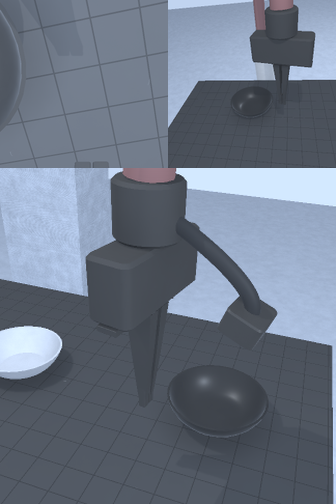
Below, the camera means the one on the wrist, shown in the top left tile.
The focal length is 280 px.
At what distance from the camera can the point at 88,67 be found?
218 millimetres

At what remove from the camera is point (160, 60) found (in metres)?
0.213

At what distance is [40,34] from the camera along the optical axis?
8.27 inches

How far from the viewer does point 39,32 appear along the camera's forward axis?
210 millimetres

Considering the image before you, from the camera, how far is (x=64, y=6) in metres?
0.202

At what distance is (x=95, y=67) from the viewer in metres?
0.218

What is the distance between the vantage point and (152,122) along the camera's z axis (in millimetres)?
232
